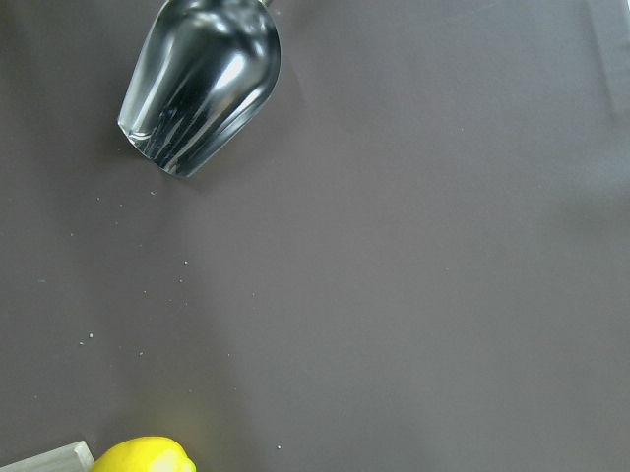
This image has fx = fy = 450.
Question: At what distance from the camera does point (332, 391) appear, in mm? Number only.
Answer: 395

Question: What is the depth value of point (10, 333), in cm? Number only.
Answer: 38.4

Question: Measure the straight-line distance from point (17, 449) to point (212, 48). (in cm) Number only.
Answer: 37.9

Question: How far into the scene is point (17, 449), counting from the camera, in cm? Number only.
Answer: 39.5

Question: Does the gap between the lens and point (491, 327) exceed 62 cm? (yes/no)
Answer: no

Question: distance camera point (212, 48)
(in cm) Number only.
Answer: 33.2

